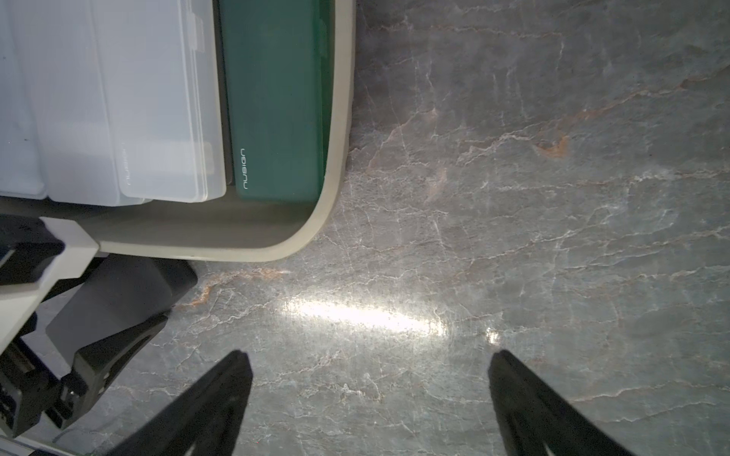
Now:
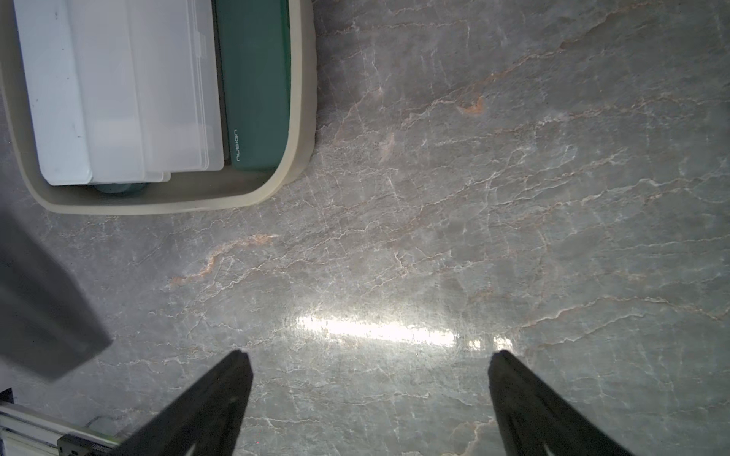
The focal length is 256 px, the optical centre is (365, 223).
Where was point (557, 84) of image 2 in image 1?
[668, 133]
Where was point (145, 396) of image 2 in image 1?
[128, 424]
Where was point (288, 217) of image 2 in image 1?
[304, 252]
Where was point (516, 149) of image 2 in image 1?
[601, 207]
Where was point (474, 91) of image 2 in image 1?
[558, 128]
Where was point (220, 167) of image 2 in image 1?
[222, 193]
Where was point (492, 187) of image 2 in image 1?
[563, 247]
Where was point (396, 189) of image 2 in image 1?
[442, 236]
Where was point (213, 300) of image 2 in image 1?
[208, 333]
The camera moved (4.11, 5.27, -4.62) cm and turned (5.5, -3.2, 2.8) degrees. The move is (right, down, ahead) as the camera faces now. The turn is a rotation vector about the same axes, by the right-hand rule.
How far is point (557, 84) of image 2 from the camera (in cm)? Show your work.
Same point in image 1: (668, 133)
Lens distortion: small, but non-square pixels can throw off triangulation
Depth by eye ≈ 19.1 cm
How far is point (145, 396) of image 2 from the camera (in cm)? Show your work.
Same point in image 1: (128, 424)
Lens distortion: small, but non-square pixels can throw off triangulation
Depth by eye ≈ 35.8 cm
